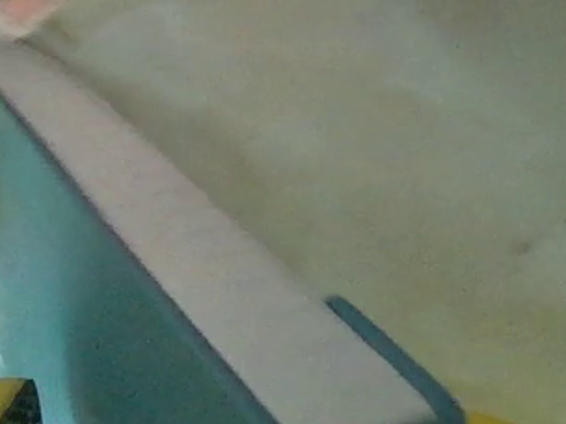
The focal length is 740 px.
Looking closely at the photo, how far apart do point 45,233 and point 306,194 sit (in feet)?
0.123

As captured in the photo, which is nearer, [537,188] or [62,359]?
[537,188]

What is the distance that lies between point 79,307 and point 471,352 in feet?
0.165

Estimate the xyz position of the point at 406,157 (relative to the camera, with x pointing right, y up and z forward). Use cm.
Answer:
(1.5, 0.7, 9.4)

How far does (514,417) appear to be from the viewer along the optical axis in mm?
98

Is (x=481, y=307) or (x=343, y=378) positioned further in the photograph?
(x=481, y=307)

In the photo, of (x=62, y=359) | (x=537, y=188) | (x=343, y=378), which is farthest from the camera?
(x=62, y=359)

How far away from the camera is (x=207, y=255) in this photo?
7.4cm

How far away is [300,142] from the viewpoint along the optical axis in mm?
104

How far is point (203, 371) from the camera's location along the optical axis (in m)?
0.062

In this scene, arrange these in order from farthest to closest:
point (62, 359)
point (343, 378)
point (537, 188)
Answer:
point (62, 359)
point (537, 188)
point (343, 378)

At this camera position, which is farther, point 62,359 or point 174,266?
point 62,359

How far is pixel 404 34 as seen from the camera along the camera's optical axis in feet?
0.287

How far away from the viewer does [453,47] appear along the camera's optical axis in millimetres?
84

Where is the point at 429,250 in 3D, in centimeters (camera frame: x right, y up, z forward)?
(1.8, -0.5, 9.7)

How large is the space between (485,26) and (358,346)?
3.9 centimetres

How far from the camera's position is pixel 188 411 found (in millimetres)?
67

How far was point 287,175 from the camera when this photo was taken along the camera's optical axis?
0.108m

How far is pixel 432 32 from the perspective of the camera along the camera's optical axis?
85 mm

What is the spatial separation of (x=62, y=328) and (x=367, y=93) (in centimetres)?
5.4

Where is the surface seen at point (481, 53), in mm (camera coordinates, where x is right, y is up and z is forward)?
(21, 18, 83)

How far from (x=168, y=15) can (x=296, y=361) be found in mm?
70

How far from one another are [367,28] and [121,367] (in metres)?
0.049
